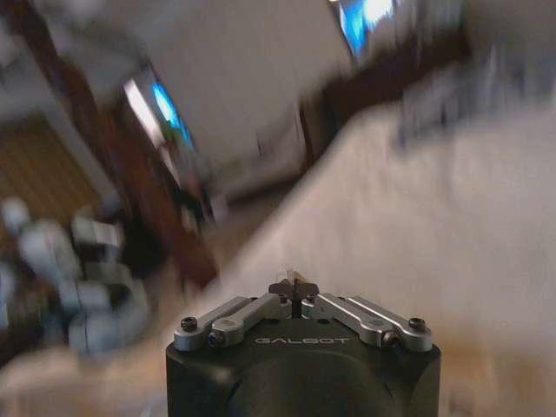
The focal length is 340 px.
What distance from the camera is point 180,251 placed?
94.1 cm

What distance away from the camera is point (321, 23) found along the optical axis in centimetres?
316.4

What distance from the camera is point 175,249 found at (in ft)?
3.076

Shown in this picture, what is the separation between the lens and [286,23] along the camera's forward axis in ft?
10.832
